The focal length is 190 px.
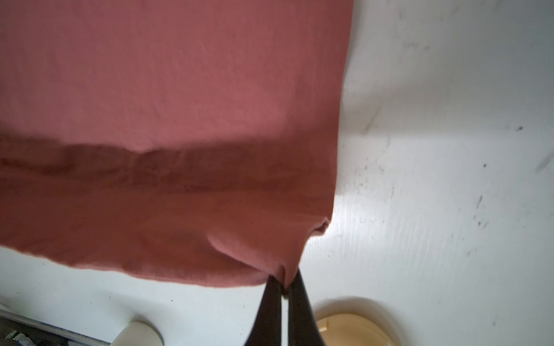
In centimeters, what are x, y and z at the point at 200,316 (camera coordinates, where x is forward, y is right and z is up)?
(25.2, -10.8, -18.1)

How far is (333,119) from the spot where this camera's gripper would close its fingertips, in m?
0.109

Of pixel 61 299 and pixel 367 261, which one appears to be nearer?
pixel 367 261

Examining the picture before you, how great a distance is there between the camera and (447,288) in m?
0.170

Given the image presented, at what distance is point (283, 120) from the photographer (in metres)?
0.152

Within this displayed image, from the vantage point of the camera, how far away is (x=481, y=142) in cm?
13.6

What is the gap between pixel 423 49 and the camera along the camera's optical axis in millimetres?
128

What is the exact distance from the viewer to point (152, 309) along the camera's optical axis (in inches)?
10.68

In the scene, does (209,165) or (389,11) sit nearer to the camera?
(389,11)

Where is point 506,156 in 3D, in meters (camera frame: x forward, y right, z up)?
(0.135, 0.155, 0.007)

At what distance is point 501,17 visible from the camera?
116mm

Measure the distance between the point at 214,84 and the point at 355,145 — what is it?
121 mm

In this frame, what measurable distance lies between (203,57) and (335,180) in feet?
0.457

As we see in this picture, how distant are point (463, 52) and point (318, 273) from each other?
0.200 m

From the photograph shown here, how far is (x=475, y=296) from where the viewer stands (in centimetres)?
16.6

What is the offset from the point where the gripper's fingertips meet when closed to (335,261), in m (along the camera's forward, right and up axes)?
(0.092, 0.052, -0.033)

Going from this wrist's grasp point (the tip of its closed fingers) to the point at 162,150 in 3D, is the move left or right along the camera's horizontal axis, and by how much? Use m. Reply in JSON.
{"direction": "left", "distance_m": 0.111}

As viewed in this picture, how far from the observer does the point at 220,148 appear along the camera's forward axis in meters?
0.166

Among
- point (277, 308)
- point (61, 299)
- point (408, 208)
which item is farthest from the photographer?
point (61, 299)

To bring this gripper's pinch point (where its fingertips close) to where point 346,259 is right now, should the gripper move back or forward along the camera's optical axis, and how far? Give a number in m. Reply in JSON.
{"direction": "forward", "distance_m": 0.089}

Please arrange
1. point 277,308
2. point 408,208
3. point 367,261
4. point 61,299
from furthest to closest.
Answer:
point 61,299
point 367,261
point 408,208
point 277,308

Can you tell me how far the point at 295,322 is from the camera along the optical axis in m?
0.062

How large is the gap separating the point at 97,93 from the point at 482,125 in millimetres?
315

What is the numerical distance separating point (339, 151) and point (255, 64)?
9.0cm

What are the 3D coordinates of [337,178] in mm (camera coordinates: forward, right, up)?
(164, 46, -8)

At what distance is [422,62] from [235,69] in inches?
5.17

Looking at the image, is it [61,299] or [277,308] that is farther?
[61,299]
